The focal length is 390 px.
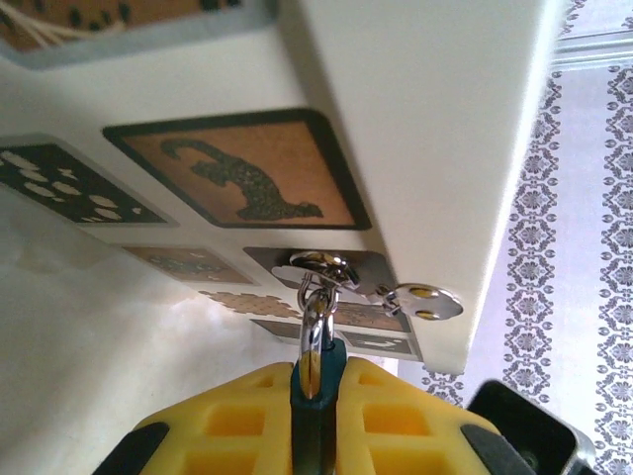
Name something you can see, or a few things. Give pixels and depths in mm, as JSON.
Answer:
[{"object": "cream box", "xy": [415, 118], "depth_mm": 38}, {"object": "metal hasp", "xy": [319, 263], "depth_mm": 74}]

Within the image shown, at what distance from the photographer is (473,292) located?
0.076 metres

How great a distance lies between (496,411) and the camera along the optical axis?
17.0 cm

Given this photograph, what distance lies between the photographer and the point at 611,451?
600 millimetres

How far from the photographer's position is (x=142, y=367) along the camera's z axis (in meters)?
0.106

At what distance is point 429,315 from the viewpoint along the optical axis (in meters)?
0.088

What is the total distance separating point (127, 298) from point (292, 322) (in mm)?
63

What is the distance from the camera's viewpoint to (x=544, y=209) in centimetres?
64.3

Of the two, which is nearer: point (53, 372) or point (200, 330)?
point (53, 372)

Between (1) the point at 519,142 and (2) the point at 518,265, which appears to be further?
(2) the point at 518,265

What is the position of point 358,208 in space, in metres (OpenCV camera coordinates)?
(0.007, -0.005, 0.056)

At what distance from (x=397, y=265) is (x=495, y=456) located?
0.033 m

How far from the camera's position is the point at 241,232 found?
0.238ft

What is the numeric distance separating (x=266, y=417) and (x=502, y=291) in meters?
0.684

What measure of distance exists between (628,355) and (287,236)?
745 mm

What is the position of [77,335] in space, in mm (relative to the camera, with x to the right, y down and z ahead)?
(-52, 21, 87)

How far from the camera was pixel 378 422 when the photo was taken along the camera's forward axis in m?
0.072

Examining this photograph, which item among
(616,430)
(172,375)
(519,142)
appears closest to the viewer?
(519,142)
